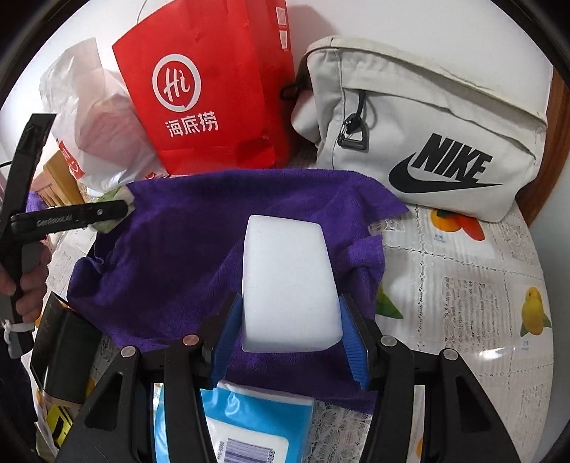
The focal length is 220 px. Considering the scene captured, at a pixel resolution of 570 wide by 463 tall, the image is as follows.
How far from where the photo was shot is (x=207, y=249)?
0.221 meters

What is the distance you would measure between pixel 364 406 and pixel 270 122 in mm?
290

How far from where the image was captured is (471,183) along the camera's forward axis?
0.562 ft

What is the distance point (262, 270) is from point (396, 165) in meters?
0.172

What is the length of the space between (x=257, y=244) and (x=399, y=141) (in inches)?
6.55

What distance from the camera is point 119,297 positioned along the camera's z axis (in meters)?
0.191

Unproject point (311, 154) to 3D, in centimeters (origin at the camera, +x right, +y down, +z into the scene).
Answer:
(3.3, -13.1, 30.8)

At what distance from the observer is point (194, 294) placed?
0.611 feet

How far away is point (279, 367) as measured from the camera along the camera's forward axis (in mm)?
126

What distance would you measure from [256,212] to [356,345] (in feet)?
0.620

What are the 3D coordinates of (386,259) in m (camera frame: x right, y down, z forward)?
(0.094, 0.016, 0.198)

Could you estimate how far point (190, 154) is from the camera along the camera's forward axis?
288mm

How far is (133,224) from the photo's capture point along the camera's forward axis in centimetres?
26.4

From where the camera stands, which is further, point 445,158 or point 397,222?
point 397,222

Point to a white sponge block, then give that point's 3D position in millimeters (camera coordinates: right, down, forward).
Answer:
(289, 278), at (0, 20, 121)

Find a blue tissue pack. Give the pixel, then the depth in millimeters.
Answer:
(249, 424), 80 millimeters

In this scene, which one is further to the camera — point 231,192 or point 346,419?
point 231,192

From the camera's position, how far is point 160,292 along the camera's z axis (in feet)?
0.636

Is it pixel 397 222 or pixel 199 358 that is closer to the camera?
pixel 199 358

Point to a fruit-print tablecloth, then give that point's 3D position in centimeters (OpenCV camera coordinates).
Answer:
(463, 285), at (17.5, 4.3, 16.7)

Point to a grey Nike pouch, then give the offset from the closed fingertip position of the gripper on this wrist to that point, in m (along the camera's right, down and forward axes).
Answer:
(428, 142), offset (0.133, -0.133, 0.037)
